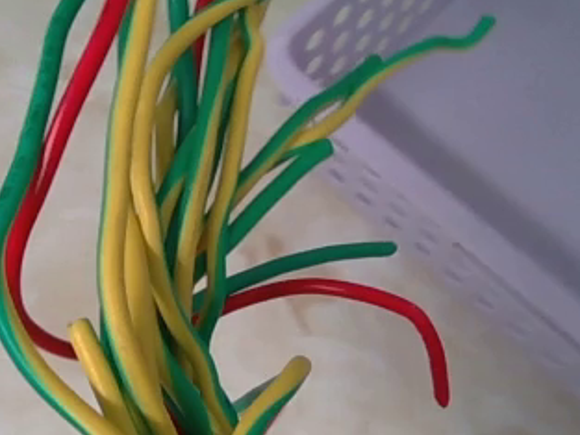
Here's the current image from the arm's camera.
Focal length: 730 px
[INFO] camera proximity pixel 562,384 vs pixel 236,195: pixel 236,195
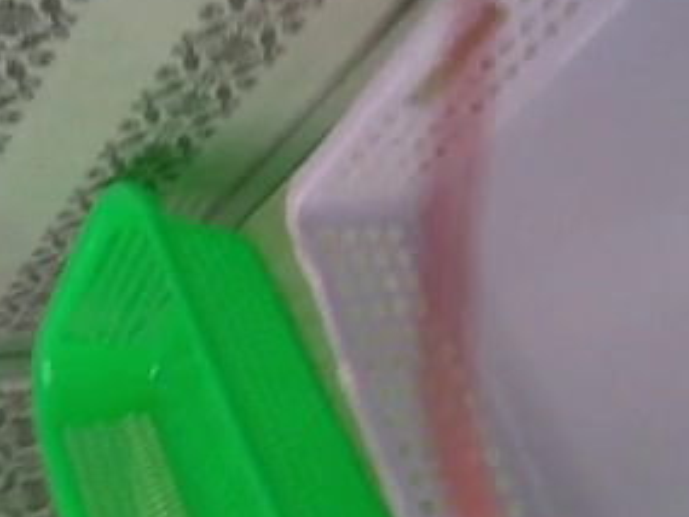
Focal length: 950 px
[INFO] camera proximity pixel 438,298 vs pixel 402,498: pixel 402,498
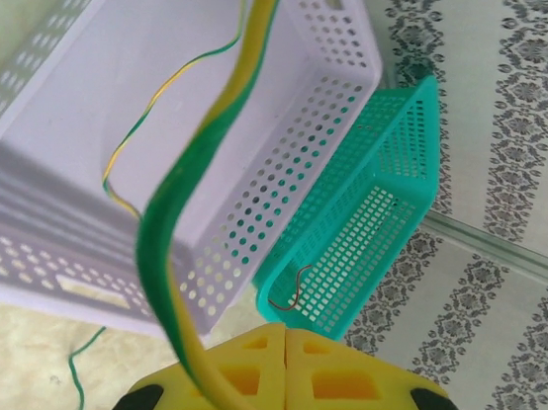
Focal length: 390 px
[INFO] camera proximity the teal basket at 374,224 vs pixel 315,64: pixel 315,64
